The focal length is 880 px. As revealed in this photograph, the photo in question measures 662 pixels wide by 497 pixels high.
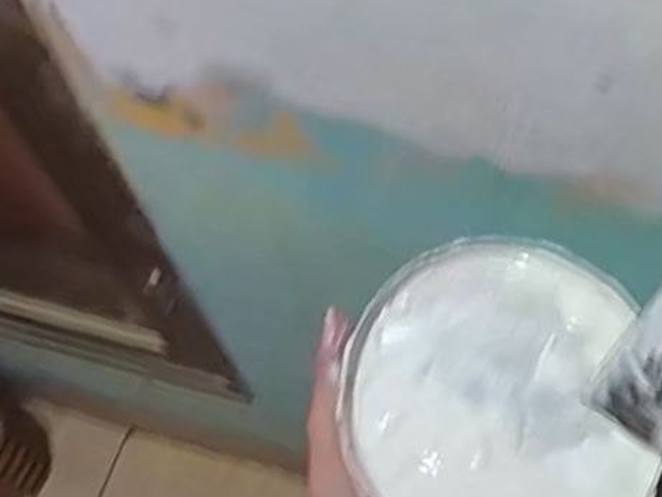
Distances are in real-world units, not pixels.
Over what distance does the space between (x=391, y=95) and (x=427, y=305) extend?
0.172 meters

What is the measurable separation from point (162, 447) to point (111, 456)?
86mm

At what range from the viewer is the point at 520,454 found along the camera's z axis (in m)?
0.418

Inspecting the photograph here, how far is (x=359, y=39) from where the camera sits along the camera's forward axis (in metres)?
0.524

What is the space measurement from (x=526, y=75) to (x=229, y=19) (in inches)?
7.44

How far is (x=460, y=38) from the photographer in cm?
48.3

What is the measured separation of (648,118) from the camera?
1.605ft

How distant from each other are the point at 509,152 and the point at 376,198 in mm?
153

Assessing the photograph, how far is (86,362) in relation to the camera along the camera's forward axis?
1.539 metres

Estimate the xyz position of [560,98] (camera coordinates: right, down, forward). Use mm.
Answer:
(135, -88, 500)

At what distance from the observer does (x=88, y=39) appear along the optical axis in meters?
0.609

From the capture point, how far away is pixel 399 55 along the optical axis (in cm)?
52.1

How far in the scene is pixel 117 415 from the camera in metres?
1.575

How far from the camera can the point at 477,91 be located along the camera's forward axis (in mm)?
524

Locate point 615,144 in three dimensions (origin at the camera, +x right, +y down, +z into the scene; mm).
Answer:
(173, -64, 520)

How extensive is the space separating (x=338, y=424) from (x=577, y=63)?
0.230 metres

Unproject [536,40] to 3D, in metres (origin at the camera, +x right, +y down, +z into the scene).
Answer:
(0.113, -0.114, 0.466)
